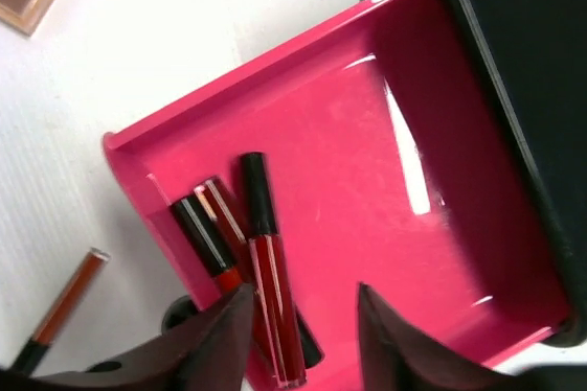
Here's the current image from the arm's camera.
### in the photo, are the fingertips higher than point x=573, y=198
No.

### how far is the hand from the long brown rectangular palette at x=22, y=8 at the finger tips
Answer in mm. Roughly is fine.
257 millimetres.

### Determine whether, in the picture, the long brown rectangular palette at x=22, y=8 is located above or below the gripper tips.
Above.

